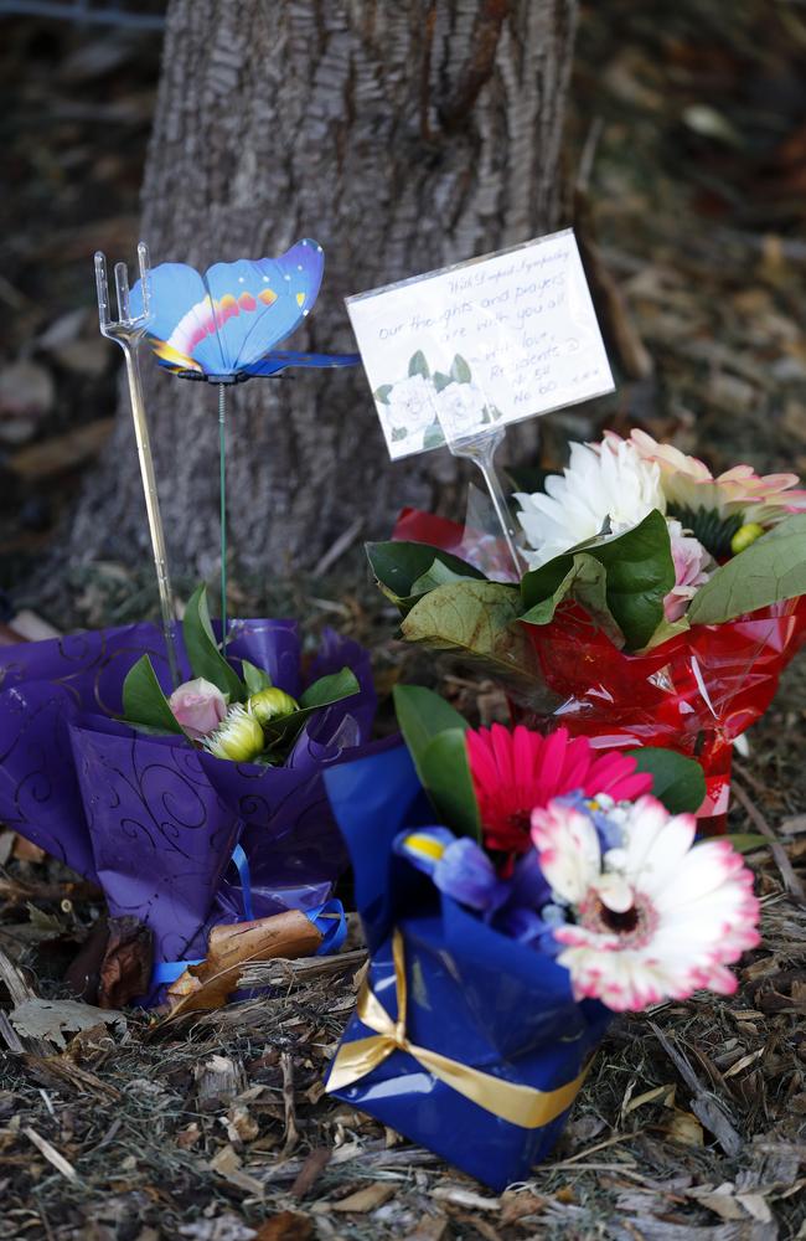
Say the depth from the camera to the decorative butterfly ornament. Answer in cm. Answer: 85.3
